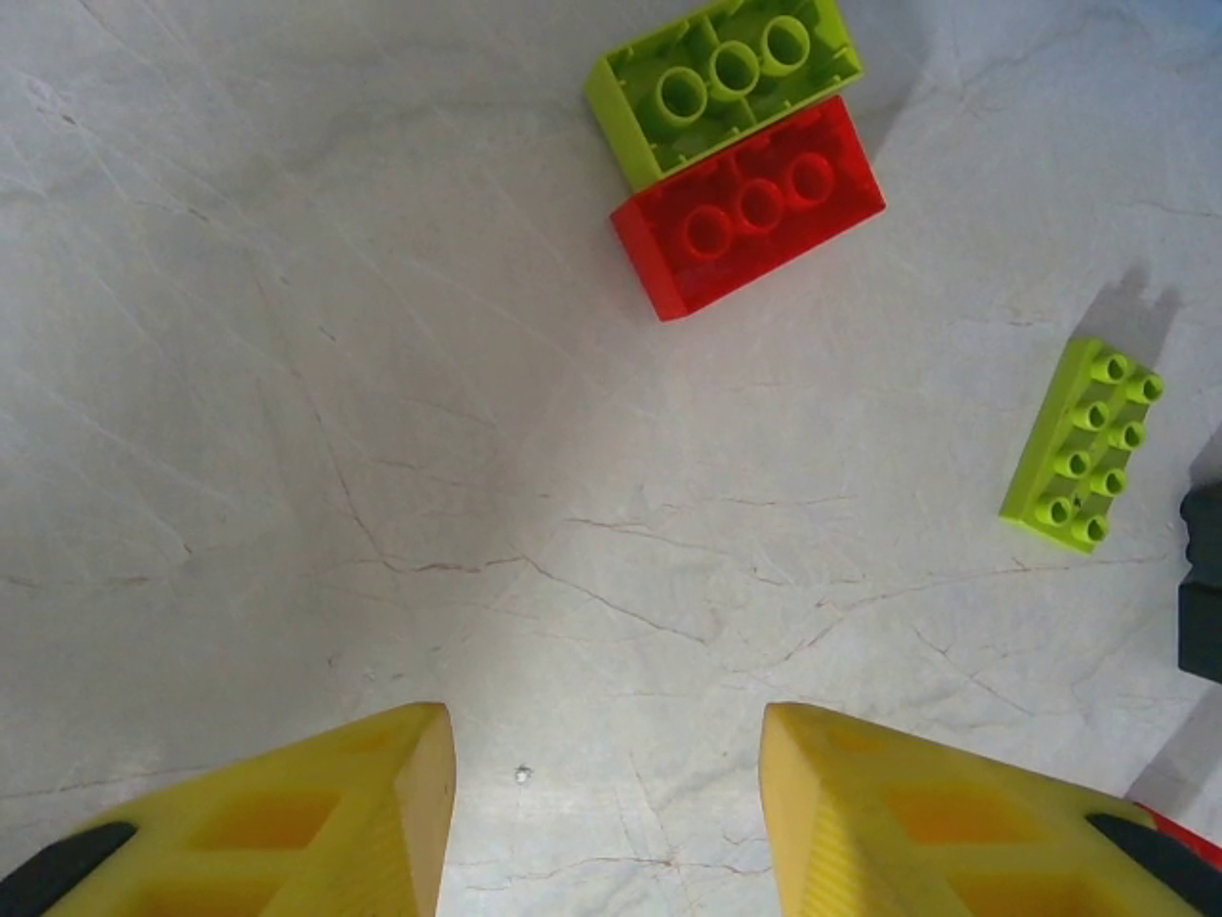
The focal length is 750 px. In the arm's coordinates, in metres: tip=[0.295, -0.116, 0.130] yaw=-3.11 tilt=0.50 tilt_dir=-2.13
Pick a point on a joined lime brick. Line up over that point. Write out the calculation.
Joined lime brick: at (726, 67)
Where the gripper would land: (481, 577)
Gap right in the image: about 0.060 m
Gap up in the image: about 0.130 m
Image right, in the arm's axes = (cos(yaw), sin(yaw)) = (cos(-3.11), sin(-3.11)) = (-1.000, -0.032)
Image up, in the arm's axes = (-sin(yaw), cos(yaw)) = (0.032, -1.000)
Move = gap right * image right + gap up * image up = 0.060 * (-1.000, -0.032) + 0.130 * (0.032, -1.000) = (-0.056, -0.132) m
Goal = tip + move = (0.295, -0.116) + (-0.056, -0.132) = (0.239, -0.248) m
Distance to move = sqrt((-0.056)^2 + (-0.132)^2) = 0.143 m
Lined up before moving (within 0.02 m)? 0.143 >= 0.02, so no
